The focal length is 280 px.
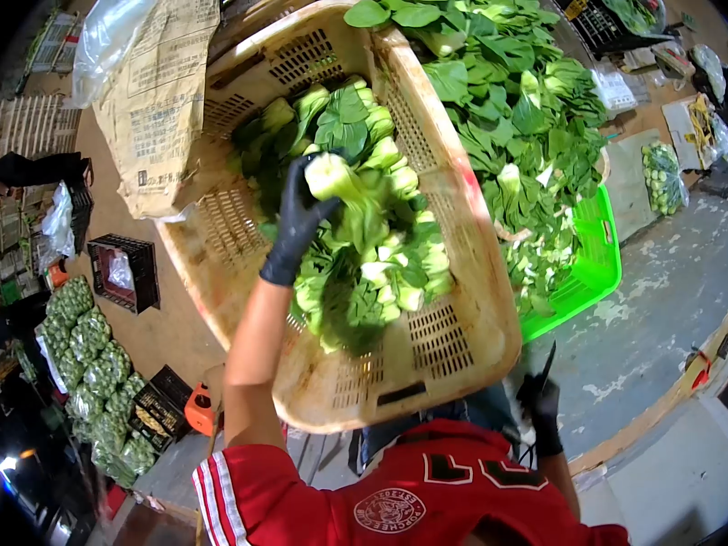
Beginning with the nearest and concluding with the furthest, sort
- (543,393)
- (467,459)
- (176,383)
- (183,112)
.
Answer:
1. (467,459)
2. (183,112)
3. (543,393)
4. (176,383)

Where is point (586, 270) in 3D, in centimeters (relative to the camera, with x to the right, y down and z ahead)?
(100.4, -1.2, 97.3)

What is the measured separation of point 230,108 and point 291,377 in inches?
22.34

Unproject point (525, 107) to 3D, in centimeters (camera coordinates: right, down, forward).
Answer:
(30.5, -32.1, 40.2)

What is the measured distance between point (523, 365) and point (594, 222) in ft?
2.185

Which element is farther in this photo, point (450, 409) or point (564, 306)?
point (564, 306)

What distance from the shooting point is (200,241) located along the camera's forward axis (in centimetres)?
46.4

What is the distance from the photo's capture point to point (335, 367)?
66.3 centimetres

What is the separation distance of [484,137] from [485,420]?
484mm

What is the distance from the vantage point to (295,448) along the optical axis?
114.6cm

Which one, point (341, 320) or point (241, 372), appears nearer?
point (241, 372)

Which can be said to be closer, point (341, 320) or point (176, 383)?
point (341, 320)

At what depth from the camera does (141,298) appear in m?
1.308

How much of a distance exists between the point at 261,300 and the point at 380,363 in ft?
1.204

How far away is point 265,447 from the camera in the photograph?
223 millimetres

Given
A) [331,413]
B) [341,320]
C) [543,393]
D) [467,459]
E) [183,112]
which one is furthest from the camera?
[341,320]

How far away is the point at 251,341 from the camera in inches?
13.21

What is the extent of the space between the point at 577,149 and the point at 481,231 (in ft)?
1.820

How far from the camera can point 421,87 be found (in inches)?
11.57

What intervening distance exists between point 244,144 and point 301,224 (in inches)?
15.79

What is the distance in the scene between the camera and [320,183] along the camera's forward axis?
10.96 inches

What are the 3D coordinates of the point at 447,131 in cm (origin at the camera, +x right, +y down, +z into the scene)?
(10.2, -17.9, 30.8)

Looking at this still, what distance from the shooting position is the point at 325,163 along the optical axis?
0.922ft
